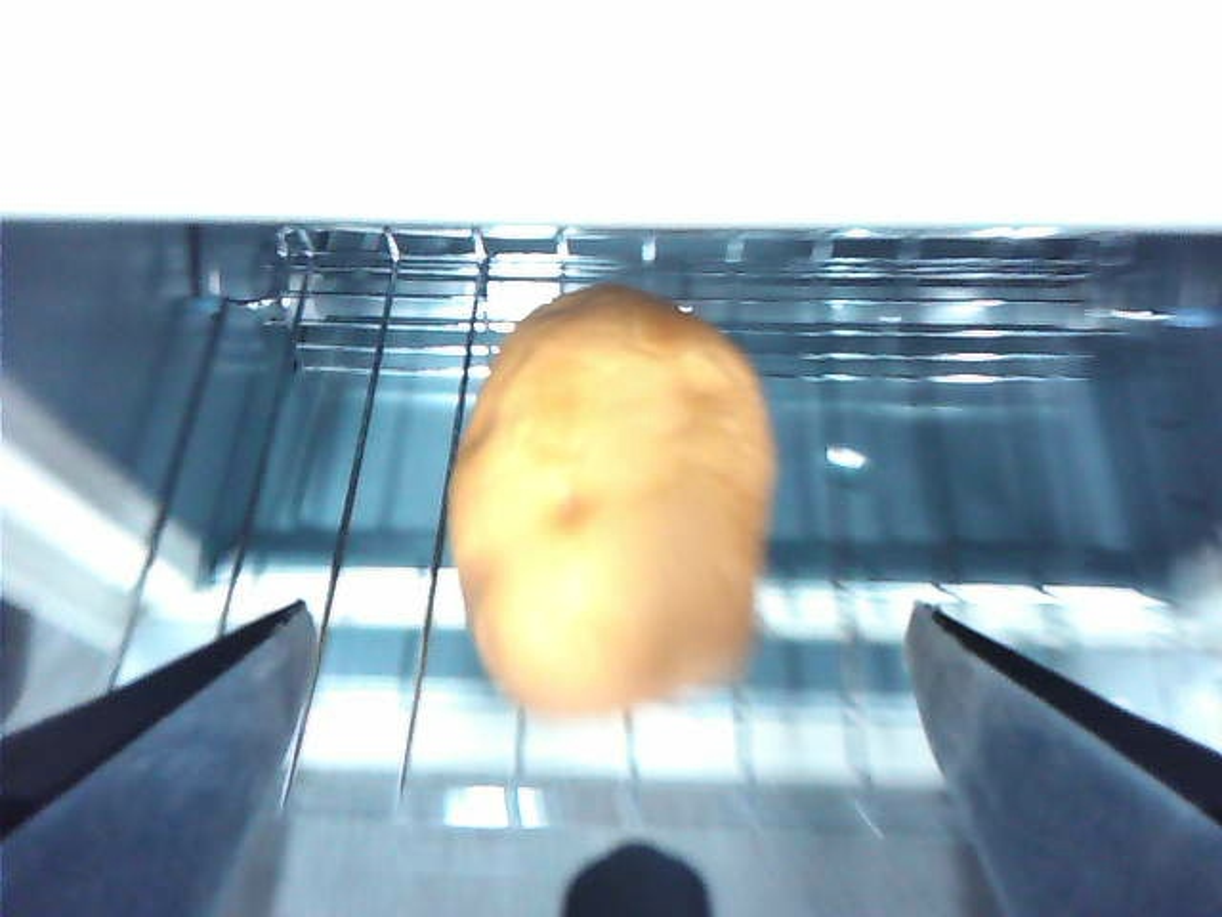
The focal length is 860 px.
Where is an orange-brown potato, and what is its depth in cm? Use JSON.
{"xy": [617, 467], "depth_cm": 15.1}
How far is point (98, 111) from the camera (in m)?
0.09
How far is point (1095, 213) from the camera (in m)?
0.09
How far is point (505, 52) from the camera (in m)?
0.09
